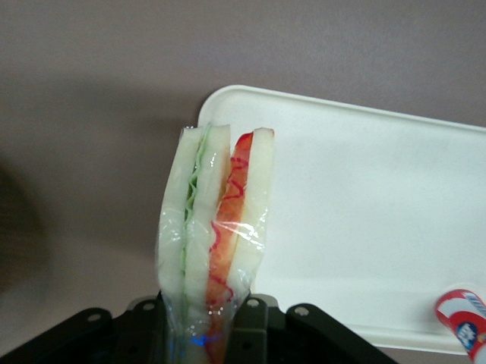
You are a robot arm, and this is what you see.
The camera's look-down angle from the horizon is 71 degrees.
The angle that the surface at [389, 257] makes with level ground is 0 degrees.
